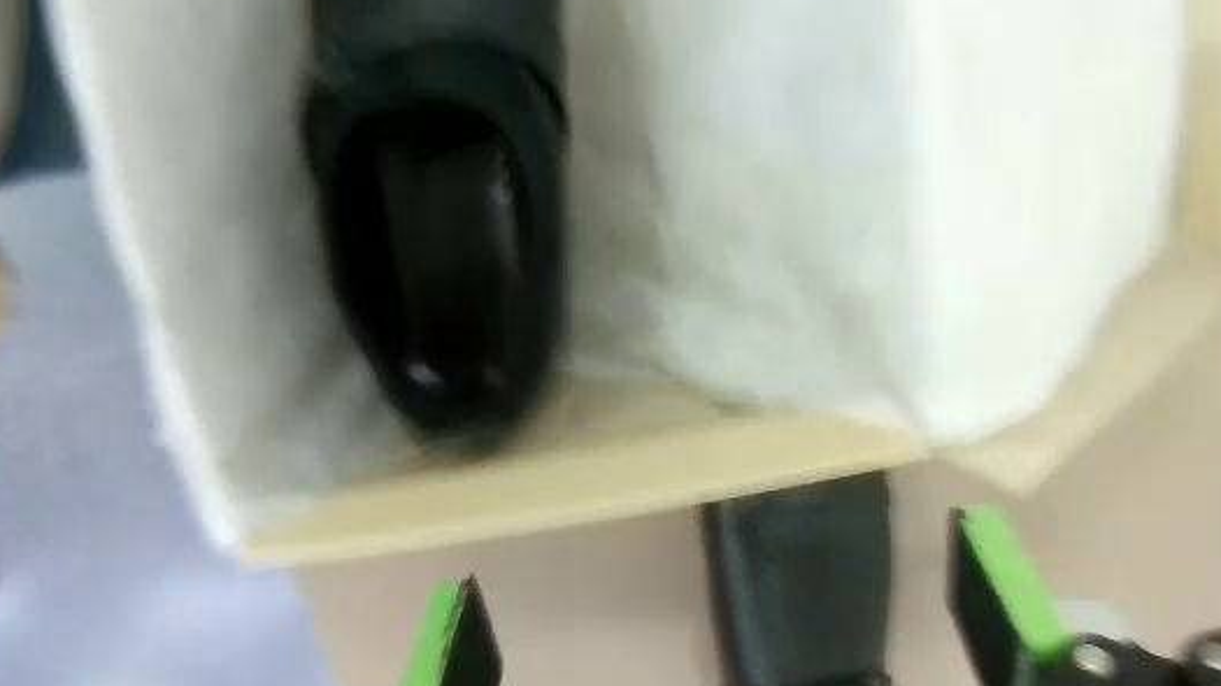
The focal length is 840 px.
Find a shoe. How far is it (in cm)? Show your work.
Position in the image: (438, 124)
Edge pixels: (305, 112), (563, 112)
Span in the image = 563 − 305 = 258 px
Physical span ≈ 7.3 cm
Distance from the camera = focal length × physical span ÷ span in the image = 840 × 7.3 ÷ 258 = 23.8 cm
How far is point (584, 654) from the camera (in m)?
0.411
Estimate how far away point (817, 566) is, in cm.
33.0
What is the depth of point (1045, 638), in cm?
9.3
